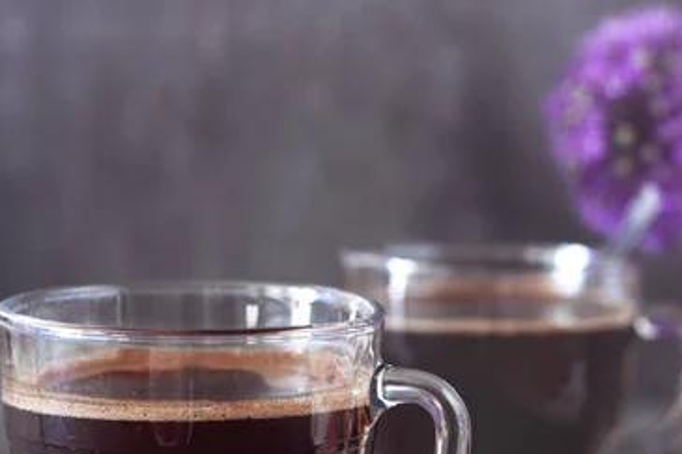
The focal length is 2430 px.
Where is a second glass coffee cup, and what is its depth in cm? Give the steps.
Pixel: (524, 365)
Opposite edges: (344, 283), (677, 428)
Span in pixels = √((677 − 344)² + (428 − 283)²) = 363 px
Actual span ≈ 10.8 cm
Depth = focal length × actual span / span in pixels = 2430 × 10.8 / 363 = 72.3 cm
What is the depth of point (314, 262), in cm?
101.2
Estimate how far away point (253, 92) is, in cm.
99.5
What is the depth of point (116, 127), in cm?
100.0
